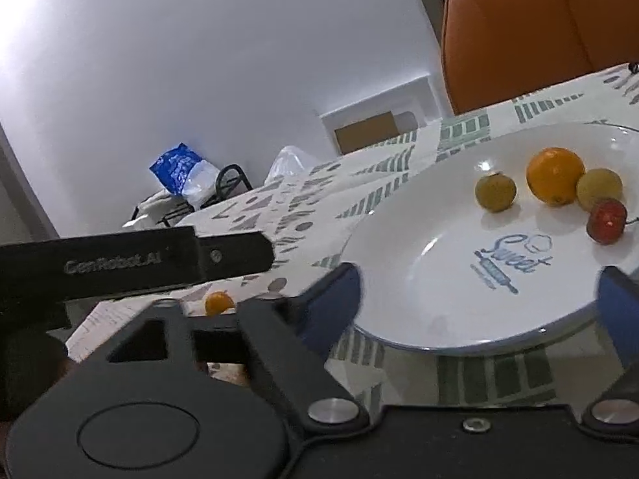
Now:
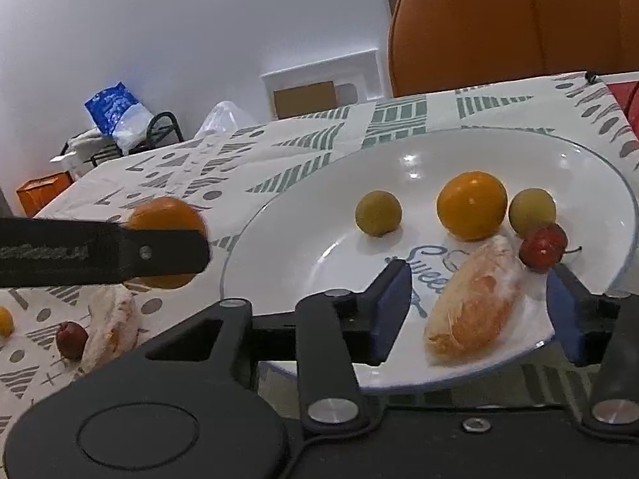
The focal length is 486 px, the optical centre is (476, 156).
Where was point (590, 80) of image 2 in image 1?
[633, 70]
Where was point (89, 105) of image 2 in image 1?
[154, 168]
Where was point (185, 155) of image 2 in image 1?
[268, 196]
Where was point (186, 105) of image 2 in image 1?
[248, 157]
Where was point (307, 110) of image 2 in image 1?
[377, 139]
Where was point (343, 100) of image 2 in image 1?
[404, 127]
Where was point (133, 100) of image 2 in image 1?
[197, 157]
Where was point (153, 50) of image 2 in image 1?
[210, 107]
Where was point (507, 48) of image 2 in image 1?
[553, 54]
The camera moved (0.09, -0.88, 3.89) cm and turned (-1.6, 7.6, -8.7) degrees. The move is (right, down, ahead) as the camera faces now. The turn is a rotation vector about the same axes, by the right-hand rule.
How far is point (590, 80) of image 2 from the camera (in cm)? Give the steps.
Match in image 1: (633, 70)
Lens distortion: too large to triangulate
Depth by eye ≈ 46.1 cm
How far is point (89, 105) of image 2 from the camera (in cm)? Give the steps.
Match in image 1: (154, 168)
Lens distortion: too large to triangulate
Depth by eye ≈ 145.7 cm
